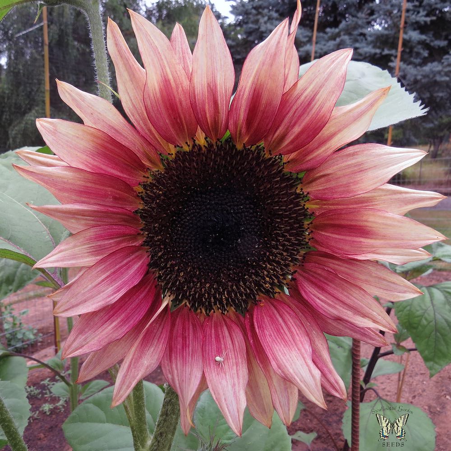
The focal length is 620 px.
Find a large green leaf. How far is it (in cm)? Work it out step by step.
Pixel: (372, 82)
Endpoints: (307, 62), (423, 115)
Size in pixels = sqrt((423 - 307)**2 + (115 - 62)**2) = 128 px
True size ~ 7.9 cm
Depth = focal length * true size / size in pixels = 620 * 7.9 / 128 = 38.3 cm
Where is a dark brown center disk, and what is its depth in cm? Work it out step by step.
Pixel: (223, 226)
Endpoints: (198, 310), (246, 148)
Size in pixels = sqrt((246 - 198)**2 + (310 - 148)**2) = 169 px
True size ~ 9.9 cm
Depth = focal length * true size / size in pixels = 620 * 9.9 / 169 = 36.3 cm
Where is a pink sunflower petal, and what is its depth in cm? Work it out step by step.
Pixel: (133, 89)
Endpoints: (109, 19), (151, 163)
Size in pixels = sqrt((151 - 109)**2 + (163 - 19)**2) = 150 px
True size ~ 7.9 cm
Depth = focal length * true size / size in pixels = 620 * 7.9 / 150 = 32.7 cm
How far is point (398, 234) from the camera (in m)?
0.326
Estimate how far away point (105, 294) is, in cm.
32.9
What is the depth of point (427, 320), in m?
0.529
